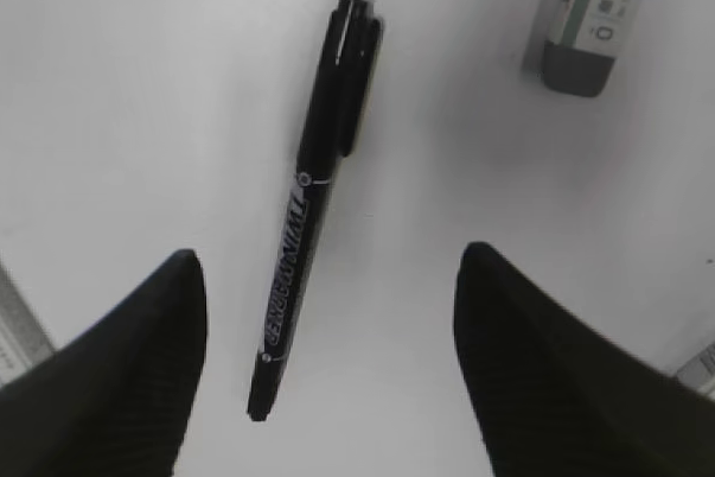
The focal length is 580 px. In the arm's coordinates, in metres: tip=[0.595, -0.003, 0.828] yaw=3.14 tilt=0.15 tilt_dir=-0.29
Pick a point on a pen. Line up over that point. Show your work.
Pen: at (350, 49)
Going straight down, the gripper lands at: (354, 192)
Offset right in the picture ≈ -0.001 m
Offset up in the picture ≈ 0.043 m
Picture right, in the arm's axes = (cos(yaw), sin(yaw)) = (cos(3.14), sin(3.14)) = (-1.000, 0.002)
Picture up, in the arm's axes = (-sin(yaw), cos(yaw)) = (-0.002, -1.000)
Move = offset right × picture right + offset up × picture up = -0.001 × (-1.000, 0.002) + 0.043 × (-0.002, -1.000) = (0.001, -0.043) m
Goal = tip + move = (0.595, -0.003) + (0.001, -0.043) = (0.596, -0.046) m
Distance to move = √(0.001² + (-0.043)²) = 0.043 m
Lined up before the move (within 0.02 m)? 0.043 ≥ 0.02, so no
